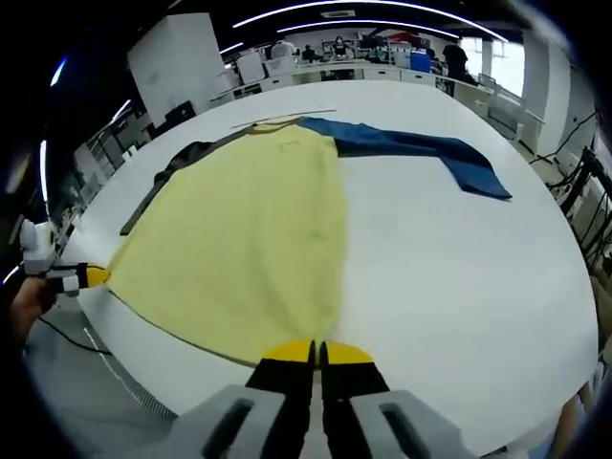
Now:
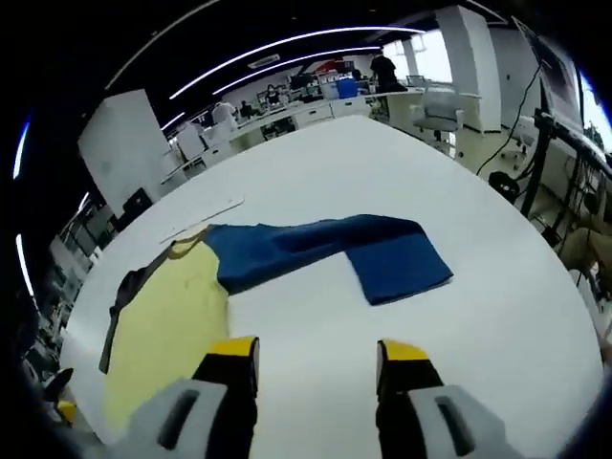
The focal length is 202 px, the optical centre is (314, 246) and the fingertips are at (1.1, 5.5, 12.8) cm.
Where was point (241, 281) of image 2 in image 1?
[351, 149]
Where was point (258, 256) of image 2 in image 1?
[368, 138]
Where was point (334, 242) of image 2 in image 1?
[433, 148]
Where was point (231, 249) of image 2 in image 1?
[336, 130]
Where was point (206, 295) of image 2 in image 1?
[311, 152]
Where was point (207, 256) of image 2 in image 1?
[306, 132]
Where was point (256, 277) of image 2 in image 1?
[365, 150]
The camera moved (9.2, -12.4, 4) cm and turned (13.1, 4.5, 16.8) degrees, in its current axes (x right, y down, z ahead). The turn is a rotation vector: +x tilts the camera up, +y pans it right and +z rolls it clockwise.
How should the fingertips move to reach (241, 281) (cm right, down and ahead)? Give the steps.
In image 1: (351, 149)
Lens distortion: too large to triangulate
Estimated depth ≈ 23.2 cm
Right of the camera ≈ -9.0 cm
Down from the camera ≈ 4.3 cm
From the fingertips = (right, down, depth) − fingertips = (-9.0, 4.3, 23.2) − (1.1, 5.5, 12.8) = (-10.1, -1.2, 10.4) cm
Between the fingers? no
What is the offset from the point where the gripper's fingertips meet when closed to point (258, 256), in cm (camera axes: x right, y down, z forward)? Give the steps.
In image 1: (368, 138)
Lens distortion: too large to triangulate
Estimated depth ≈ 25.8 cm
Right of the camera ≈ -7.4 cm
Down from the camera ≈ 1.3 cm
From the fingertips = (right, down, depth) − fingertips = (-7.4, 1.3, 25.8) − (1.1, 5.5, 12.8) = (-8.5, -4.2, 13.0) cm
Between the fingers? no
